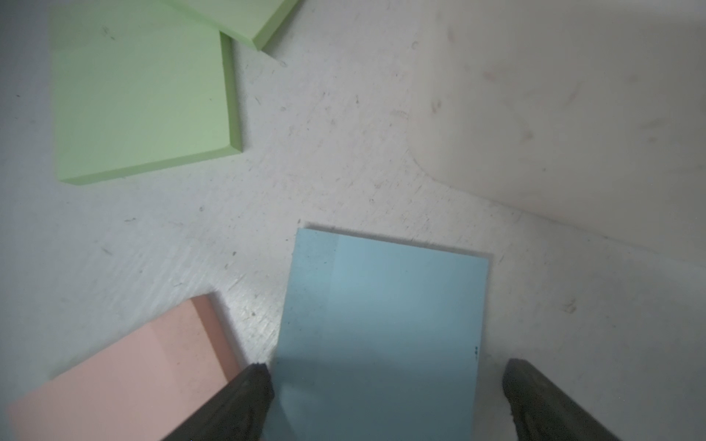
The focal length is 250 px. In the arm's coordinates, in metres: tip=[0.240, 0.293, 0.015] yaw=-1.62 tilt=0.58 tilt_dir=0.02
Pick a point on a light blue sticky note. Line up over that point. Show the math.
Light blue sticky note: at (376, 362)
Going straight down, the gripper lands at: (375, 368)
Error right in the image ~ 0.001 m
Error up in the image ~ 0.002 m
Image right, in the arm's axes = (cos(yaw), sin(yaw)) = (cos(-1.62), sin(-1.62)) = (-0.049, -0.999)
Image up, in the arm's axes = (-sin(yaw), cos(yaw)) = (0.999, -0.049)
Move = error right * image right + error up * image up = 0.001 * (-0.049, -0.999) + 0.002 * (0.999, -0.049) = (0.002, -0.001) m
New position = tip + move = (0.240, 0.293) + (0.002, -0.001) = (0.242, 0.292) m
Distance to move = sqrt(0.002**2 + (-0.001)**2) = 0.002 m
Lined up to begin with (within 0.02 m)? 0.002 < 0.02, so yes
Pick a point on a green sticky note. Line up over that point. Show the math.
Green sticky note: at (145, 106)
Going straight down, the gripper lands at: (375, 368)
Error right in the image ~ -0.103 m
Error up in the image ~ 0.102 m
Image right, in the arm's axes = (cos(yaw), sin(yaw)) = (cos(-1.62), sin(-1.62)) = (-0.049, -0.999)
Image up, in the arm's axes = (-sin(yaw), cos(yaw)) = (0.999, -0.049)
Move = error right * image right + error up * image up = -0.103 * (-0.049, -0.999) + 0.102 * (0.999, -0.049) = (0.107, 0.098) m
New position = tip + move = (0.240, 0.293) + (0.107, 0.098) = (0.347, 0.391) m
Distance to move = sqrt(0.107**2 + 0.098**2) = 0.145 m
Lined up to begin with (within 0.02 m)? 0.145 >= 0.02, so no
